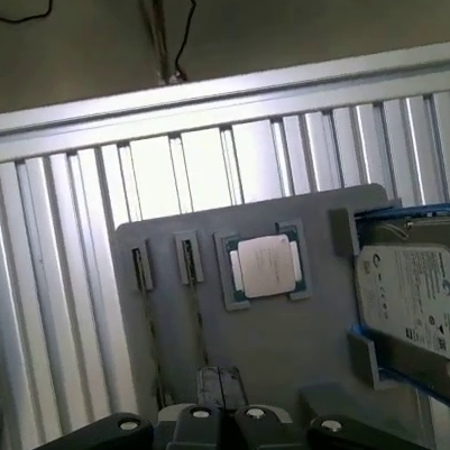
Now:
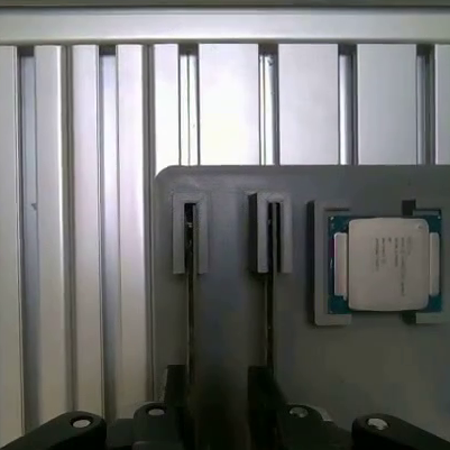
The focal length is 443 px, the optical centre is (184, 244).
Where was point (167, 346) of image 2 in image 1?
[138, 337]
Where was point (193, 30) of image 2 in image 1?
[124, 133]
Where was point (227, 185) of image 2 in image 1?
[159, 230]
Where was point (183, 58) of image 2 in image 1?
[121, 150]
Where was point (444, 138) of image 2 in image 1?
[298, 176]
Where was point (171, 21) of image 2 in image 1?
[108, 130]
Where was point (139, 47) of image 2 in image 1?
[92, 149]
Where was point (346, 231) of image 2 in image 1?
[236, 249]
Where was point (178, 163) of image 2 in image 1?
[128, 219]
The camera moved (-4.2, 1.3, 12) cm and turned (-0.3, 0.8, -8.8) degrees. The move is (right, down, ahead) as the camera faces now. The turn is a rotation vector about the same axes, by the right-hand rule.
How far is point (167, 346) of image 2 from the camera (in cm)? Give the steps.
Same point in image 1: (138, 337)
Lens distortion: small
With the camera's turn undone = (138, 337) rotated by (0.3, -0.8, 8.8) degrees = (118, 326)
Disparity in x = 118 - 167 = -49 px
Pixels from centre = 118 - 184 = -66 px
Depth = (focal length * move right - pixels from centre * move ahead) / disparity = (443 * (-4.2) - (-66) * 12) / (-49) = (-1860.6 - (-792)) / (-49) = -1068.6 / (-49) = 21.8 cm
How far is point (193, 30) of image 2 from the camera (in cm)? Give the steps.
Same point in image 1: (124, 133)
Lens distortion: small
With the camera's turn undone = (124, 133) rotated by (0.3, -0.8, 8.8) degrees = (136, 122)
Disparity in y = 122 - 30 = 92 px
Pixels from centre = 122 - 244 = -122 px
Depth = (focal length * move down - pixels from centre * move ahead) / disparity = (443 * 1.3 - (-122) * 12) / 92 = (575.9 - (-1464)) / 92 = 2039.9 / 92 = 22.2 cm
